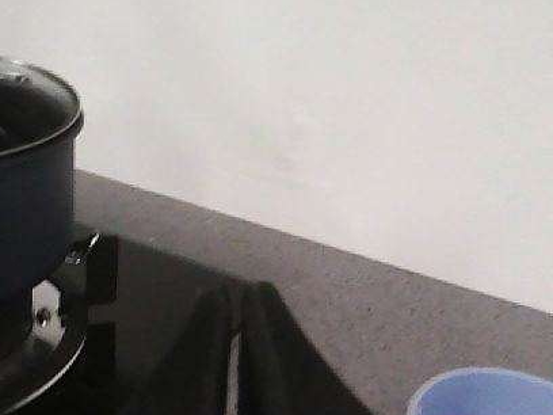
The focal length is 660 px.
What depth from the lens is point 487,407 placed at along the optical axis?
28.0cm

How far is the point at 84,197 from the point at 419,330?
0.343 m

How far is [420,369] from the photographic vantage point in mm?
454

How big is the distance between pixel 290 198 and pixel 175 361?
516mm

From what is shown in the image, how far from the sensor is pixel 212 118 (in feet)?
1.965

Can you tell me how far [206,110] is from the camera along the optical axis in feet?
1.961

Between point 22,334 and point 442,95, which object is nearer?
point 22,334

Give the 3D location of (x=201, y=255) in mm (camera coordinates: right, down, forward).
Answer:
(-63, 40, 558)

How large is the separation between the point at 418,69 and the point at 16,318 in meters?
0.338

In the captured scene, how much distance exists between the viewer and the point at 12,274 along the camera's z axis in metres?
0.354

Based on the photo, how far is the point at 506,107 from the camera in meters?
0.500

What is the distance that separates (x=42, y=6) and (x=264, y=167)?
0.894 feet

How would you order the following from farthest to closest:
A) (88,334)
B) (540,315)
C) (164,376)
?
(540,315), (88,334), (164,376)

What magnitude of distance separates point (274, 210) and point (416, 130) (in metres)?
0.151

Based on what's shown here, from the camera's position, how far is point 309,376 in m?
0.078

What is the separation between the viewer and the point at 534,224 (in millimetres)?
521

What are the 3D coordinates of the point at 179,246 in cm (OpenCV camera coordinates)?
(-8.3, 3.3, 56.9)

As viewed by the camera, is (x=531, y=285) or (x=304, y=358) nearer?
(x=304, y=358)

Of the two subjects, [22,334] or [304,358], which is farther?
[22,334]

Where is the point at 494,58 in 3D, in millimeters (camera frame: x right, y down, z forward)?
(160, -110, 492)

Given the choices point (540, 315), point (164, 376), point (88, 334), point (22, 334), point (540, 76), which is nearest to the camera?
point (164, 376)

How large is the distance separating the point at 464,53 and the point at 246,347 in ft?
1.480

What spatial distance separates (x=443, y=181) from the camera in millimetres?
536
